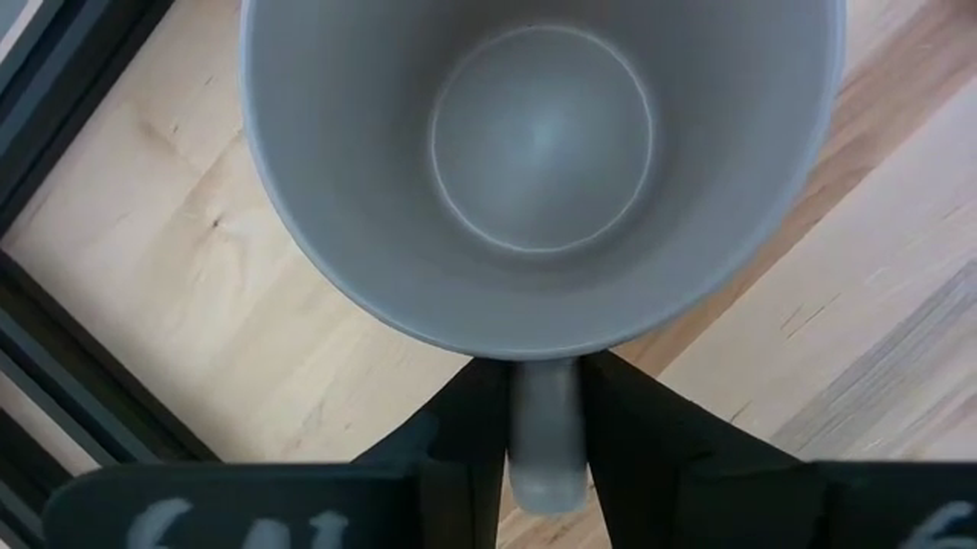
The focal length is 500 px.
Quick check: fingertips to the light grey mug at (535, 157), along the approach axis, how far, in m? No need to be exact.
0.04 m

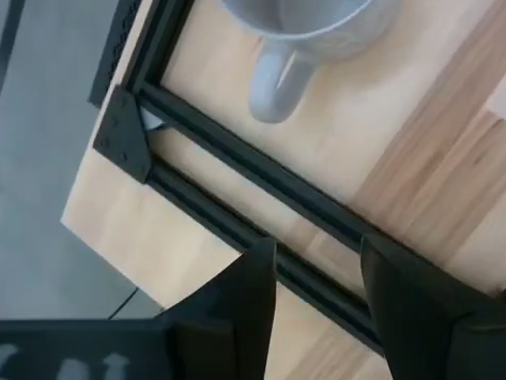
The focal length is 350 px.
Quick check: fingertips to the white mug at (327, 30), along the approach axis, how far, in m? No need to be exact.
0.08 m

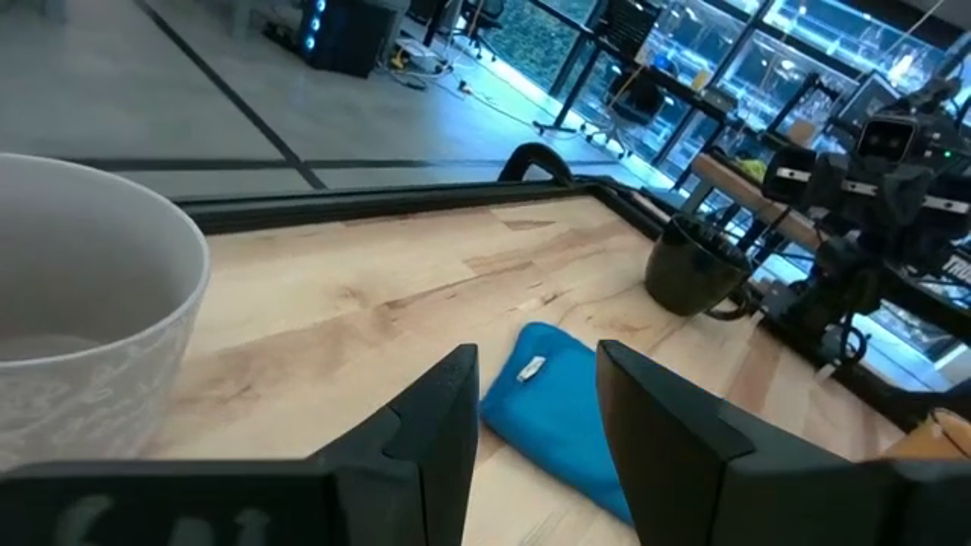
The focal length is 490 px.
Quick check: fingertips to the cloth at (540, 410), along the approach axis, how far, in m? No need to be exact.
0.18 m

